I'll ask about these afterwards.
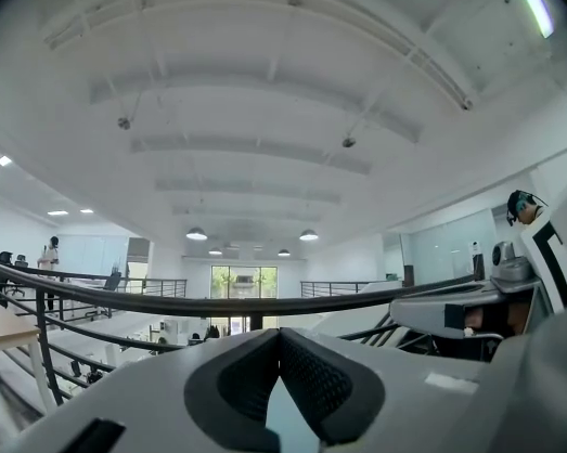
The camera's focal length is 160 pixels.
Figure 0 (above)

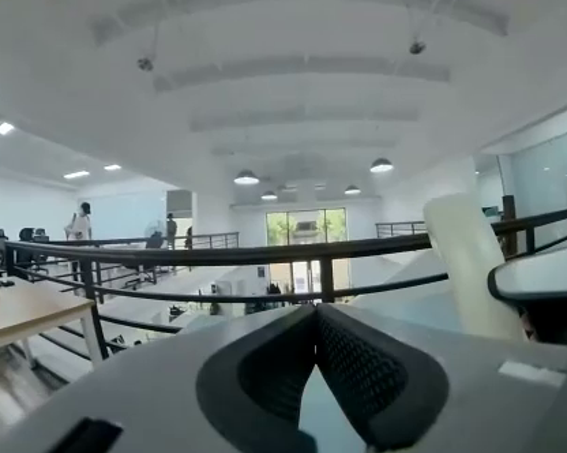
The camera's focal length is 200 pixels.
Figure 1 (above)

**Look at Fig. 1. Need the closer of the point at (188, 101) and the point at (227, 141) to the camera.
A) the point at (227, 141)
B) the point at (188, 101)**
B

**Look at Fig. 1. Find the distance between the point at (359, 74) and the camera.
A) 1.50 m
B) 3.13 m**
B

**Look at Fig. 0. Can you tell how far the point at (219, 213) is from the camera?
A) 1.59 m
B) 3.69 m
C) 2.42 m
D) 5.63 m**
D

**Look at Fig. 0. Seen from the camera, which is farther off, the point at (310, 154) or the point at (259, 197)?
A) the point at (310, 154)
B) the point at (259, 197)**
B

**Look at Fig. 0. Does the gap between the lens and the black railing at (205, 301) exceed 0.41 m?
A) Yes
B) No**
A

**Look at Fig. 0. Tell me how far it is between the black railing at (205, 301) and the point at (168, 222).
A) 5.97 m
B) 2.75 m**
A

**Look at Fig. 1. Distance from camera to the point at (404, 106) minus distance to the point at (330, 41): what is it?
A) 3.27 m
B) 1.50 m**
B

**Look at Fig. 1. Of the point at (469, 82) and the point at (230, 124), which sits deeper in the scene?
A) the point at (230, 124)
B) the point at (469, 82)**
A

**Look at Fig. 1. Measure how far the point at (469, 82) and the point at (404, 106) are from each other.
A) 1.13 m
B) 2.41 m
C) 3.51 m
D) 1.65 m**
D

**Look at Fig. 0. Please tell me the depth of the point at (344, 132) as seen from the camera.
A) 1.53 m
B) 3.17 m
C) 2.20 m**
B

